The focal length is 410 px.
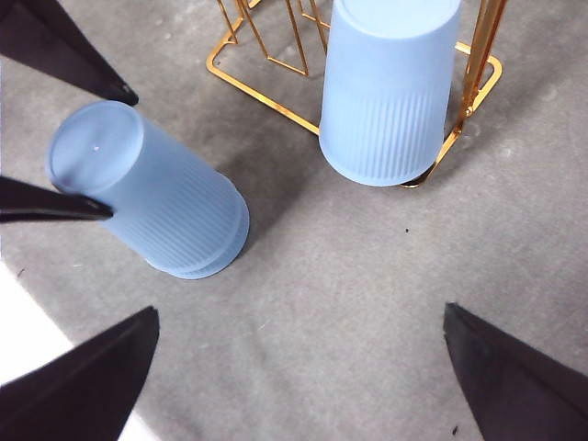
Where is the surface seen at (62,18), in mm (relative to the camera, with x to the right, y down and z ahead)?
(-106, -89, 184)

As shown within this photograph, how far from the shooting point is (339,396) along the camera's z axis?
265 mm

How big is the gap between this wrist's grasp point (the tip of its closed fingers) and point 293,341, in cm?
16.8

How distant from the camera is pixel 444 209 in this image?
29.4 cm

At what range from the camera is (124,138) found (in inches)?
7.78

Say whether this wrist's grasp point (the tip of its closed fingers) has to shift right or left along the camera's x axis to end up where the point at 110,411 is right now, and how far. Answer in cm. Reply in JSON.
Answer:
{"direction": "left", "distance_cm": 4.6}

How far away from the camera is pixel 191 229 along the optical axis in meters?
0.253

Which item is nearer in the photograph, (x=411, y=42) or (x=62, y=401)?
(x=62, y=401)

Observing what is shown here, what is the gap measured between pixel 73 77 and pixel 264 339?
0.194 m

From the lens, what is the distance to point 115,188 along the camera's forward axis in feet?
0.659

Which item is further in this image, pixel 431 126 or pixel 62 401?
pixel 431 126

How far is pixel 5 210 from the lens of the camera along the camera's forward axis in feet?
0.557

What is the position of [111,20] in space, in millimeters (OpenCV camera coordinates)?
(-197, -206, 432)

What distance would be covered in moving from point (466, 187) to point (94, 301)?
0.959ft

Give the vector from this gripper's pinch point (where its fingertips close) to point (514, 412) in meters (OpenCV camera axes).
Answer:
(0.045, 0.012, -0.035)

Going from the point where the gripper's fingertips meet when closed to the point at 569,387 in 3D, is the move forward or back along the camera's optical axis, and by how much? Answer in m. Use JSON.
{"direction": "back", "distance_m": 0.046}

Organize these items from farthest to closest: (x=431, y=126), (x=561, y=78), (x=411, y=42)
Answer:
(x=561, y=78), (x=431, y=126), (x=411, y=42)

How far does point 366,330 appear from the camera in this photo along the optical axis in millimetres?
276

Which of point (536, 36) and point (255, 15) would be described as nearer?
point (536, 36)

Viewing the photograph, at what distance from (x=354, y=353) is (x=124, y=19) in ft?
1.302

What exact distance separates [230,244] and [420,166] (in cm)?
14.0

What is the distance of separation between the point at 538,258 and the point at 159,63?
1.185ft

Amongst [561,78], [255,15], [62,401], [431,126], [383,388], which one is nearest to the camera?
[62,401]

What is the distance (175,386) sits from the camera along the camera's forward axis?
0.942 feet

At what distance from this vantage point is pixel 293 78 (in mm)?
362

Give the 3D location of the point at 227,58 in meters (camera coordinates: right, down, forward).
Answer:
(-0.068, -0.149, 0.384)

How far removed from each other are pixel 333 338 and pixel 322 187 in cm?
11.2
